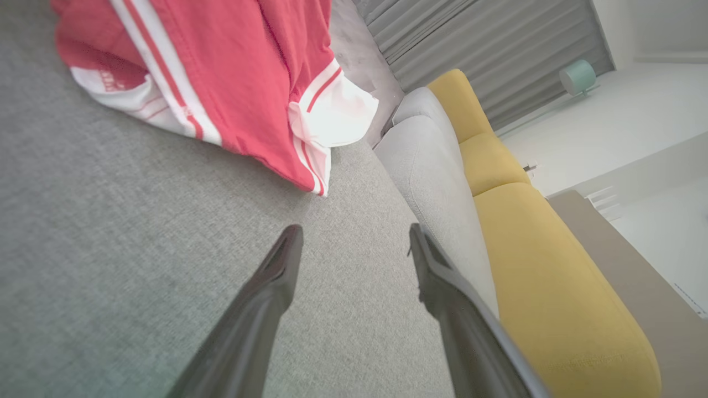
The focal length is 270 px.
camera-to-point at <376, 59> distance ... 2.804 meters.
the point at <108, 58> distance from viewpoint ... 0.119 meters.
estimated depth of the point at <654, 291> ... 0.953 meters.
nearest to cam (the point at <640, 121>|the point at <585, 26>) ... The point at <640, 121>.
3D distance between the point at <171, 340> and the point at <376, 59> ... 3.175 meters.
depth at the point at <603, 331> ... 0.684 meters.
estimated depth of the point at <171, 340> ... 0.106 meters.
